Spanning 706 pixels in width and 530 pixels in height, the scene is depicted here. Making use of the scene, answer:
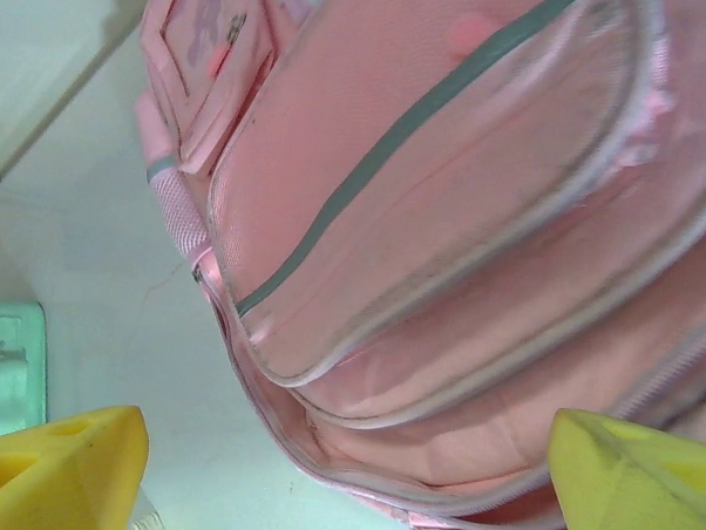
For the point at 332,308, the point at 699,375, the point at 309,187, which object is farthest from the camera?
the point at 309,187

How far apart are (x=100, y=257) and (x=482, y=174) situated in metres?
0.47

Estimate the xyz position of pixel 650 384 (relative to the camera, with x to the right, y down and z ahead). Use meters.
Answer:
(0.087, 0.035, 0.136)

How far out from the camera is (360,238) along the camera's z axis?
172 millimetres

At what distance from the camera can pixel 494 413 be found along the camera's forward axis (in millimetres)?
174

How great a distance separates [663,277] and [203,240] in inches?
11.14

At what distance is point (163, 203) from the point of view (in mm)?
356

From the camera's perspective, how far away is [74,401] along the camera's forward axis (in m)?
0.49

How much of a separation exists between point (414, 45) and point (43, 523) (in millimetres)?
180

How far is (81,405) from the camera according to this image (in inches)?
18.93

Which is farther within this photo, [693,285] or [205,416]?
[205,416]

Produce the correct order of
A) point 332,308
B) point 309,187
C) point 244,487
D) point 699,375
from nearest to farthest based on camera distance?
point 699,375 → point 332,308 → point 309,187 → point 244,487

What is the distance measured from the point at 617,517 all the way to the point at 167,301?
39.3cm

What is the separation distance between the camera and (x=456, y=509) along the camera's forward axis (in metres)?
0.16

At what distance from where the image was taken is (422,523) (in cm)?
19.3

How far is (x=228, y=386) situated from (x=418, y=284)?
248mm

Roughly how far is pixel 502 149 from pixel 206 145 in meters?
0.20

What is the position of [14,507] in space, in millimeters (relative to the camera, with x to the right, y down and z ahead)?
(-44, 31, 58)

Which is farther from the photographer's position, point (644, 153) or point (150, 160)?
point (150, 160)

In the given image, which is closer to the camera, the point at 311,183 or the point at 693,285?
the point at 693,285

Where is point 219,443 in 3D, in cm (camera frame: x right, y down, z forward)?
(-10.1, 13.6, 34.6)

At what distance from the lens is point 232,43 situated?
0.27 meters

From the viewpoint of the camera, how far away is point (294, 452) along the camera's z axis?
23.7 centimetres
